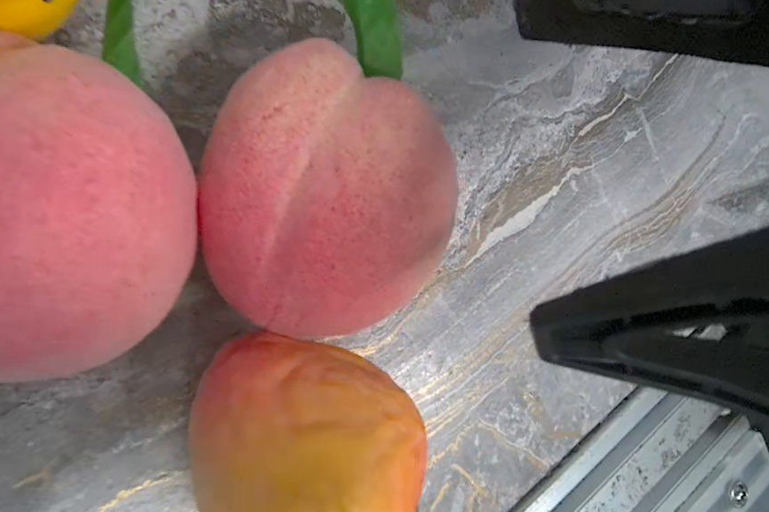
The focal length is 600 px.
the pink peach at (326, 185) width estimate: 6.5 centimeters.
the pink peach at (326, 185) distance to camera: 14.5 centimeters.
